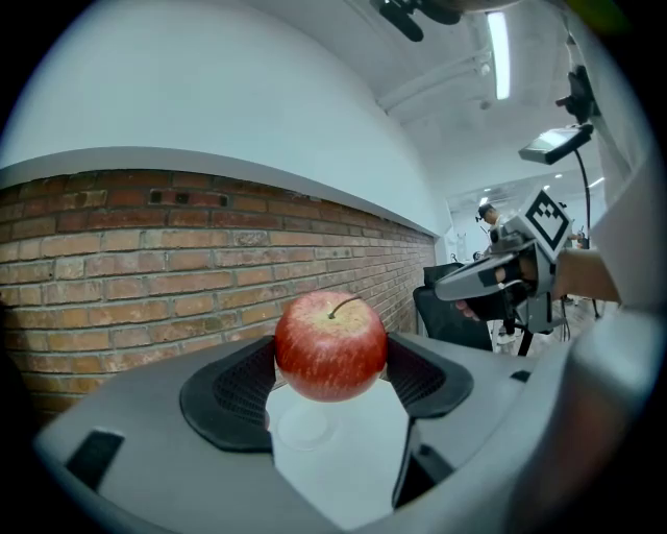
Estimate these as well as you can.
Prompt: Tell me the distance from the viewpoint to the surface at (362, 168). (in mm)
Response: 693

Prompt: Tell me the distance from the viewpoint to the apple at (331, 346). (in mm)
Response: 71

Prompt: Tell me the distance from the viewpoint to the surface at (299, 286). (in mm)
Response: 552

Prompt: Tell me the distance from the viewpoint to the surface at (399, 319). (in mm)
Response: 1128

